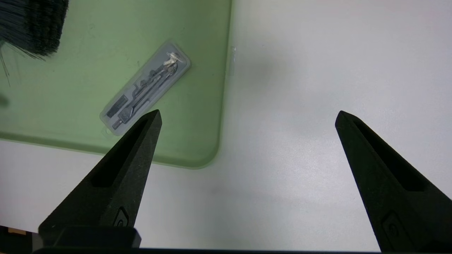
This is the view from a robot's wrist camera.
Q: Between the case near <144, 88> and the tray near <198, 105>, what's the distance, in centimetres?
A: 6.2
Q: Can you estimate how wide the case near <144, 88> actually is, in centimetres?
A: 3.8
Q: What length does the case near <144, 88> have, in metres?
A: 0.125
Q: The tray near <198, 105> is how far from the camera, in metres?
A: 0.262
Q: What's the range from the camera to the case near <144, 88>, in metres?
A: 0.256
